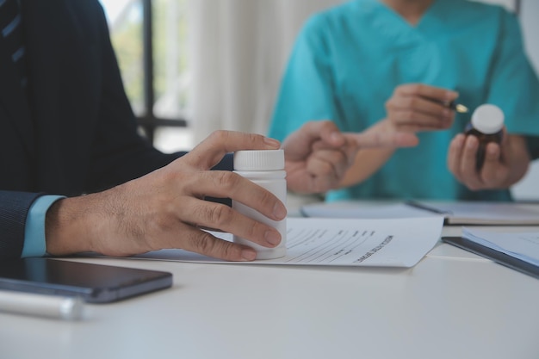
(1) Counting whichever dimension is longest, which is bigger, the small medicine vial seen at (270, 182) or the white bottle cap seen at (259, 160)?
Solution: the small medicine vial
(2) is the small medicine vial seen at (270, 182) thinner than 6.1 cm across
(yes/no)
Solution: yes
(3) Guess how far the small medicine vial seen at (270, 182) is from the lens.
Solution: about 72.9 cm
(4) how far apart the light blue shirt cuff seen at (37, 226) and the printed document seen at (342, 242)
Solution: about 26.7 cm
